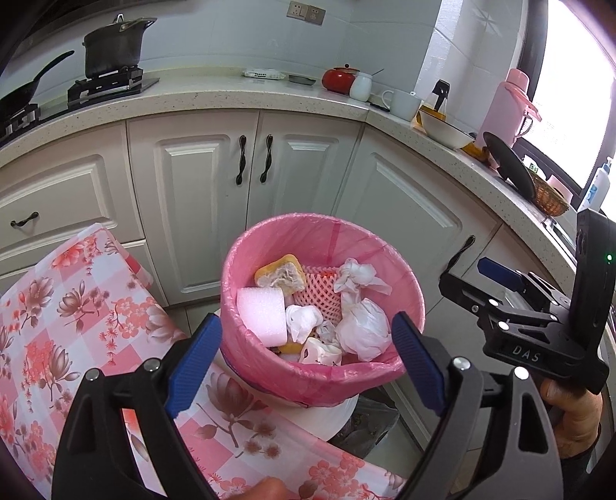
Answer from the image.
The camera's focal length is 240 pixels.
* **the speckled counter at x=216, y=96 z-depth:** 35.9 cm
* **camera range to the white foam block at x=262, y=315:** 29.3 cm
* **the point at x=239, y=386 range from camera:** 21.3 cm
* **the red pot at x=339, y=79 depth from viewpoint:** 72.7 cm
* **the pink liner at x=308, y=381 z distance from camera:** 17.4 cm
